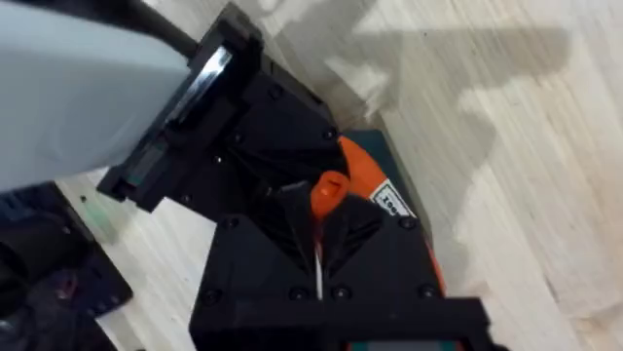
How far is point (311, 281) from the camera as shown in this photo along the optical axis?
13.3 cm

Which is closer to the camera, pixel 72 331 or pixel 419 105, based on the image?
pixel 419 105

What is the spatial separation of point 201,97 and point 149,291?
31.3cm

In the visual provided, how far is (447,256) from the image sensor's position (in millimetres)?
311

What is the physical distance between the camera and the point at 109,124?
12.6 centimetres

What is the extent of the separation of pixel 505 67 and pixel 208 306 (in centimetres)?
25.7

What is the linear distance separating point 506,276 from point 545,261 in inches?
1.28

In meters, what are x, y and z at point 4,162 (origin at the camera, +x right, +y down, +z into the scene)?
(-0.088, -0.002, 0.101)

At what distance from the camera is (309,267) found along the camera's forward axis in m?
0.14

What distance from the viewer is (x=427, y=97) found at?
0.917 ft

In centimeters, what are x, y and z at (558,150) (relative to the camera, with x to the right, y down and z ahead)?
(18.5, -1.5, 27.2)

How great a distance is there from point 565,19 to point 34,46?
0.30 metres

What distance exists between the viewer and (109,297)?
383mm

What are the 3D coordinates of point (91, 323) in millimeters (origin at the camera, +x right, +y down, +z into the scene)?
(-255, 175, 405)

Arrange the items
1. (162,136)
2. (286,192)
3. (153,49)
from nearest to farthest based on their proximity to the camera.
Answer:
1. (153,49)
2. (162,136)
3. (286,192)

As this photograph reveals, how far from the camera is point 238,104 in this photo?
0.526 feet

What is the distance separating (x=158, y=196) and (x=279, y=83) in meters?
0.08

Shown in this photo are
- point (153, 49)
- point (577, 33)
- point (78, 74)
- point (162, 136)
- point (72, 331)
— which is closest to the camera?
point (78, 74)

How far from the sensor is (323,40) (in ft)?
0.93

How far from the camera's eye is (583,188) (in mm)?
275

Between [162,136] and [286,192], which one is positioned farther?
[286,192]

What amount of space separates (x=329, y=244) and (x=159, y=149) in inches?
3.46

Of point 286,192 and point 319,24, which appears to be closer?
point 286,192
